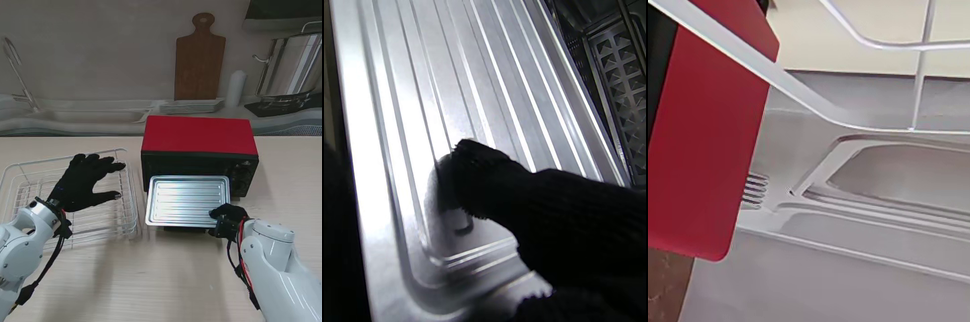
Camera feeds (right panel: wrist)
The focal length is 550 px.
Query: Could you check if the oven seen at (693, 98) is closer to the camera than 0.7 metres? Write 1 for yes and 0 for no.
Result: 1
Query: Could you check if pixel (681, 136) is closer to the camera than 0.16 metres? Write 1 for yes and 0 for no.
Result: 0
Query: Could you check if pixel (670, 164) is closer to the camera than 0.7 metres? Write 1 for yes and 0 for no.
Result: 1
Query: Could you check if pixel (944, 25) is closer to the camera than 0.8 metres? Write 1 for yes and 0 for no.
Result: 1
